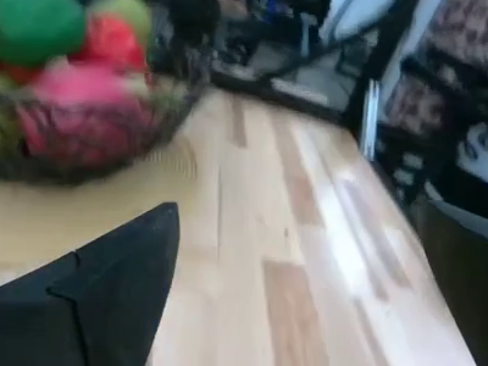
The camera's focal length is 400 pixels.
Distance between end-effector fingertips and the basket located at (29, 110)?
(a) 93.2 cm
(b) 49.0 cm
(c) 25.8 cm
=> c
